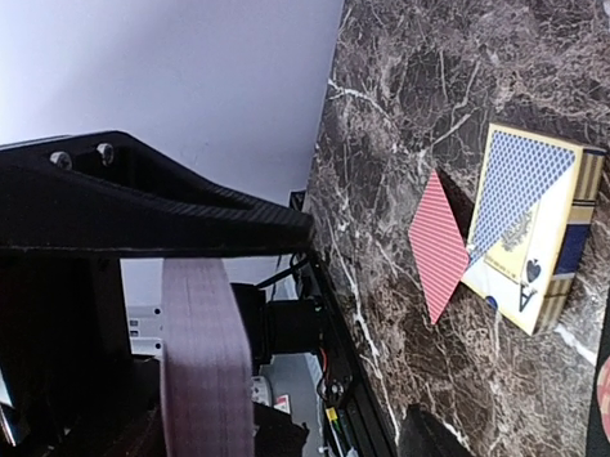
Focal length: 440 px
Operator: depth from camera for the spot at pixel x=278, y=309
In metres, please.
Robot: 0.473 m
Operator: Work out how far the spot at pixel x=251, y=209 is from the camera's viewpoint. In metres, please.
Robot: 0.104 m
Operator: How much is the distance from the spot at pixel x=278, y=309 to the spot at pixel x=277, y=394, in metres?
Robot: 0.310 m
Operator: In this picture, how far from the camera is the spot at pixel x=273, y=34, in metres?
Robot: 0.490 m
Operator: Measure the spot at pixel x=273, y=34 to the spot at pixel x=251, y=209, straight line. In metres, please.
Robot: 0.449 m
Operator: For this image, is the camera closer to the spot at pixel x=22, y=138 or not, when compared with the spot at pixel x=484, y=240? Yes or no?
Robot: no
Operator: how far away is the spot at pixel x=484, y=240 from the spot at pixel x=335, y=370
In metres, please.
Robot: 0.275 m
